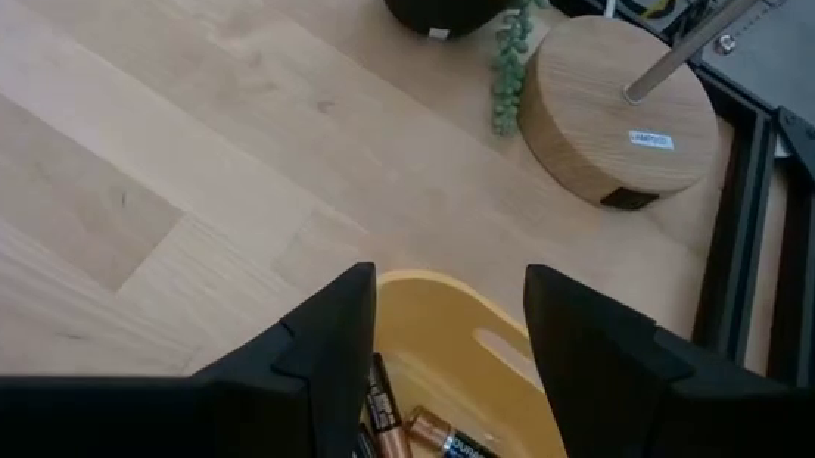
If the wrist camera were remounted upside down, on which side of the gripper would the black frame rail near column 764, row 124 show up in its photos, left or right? left
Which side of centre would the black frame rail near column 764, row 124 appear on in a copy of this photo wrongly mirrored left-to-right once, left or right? left
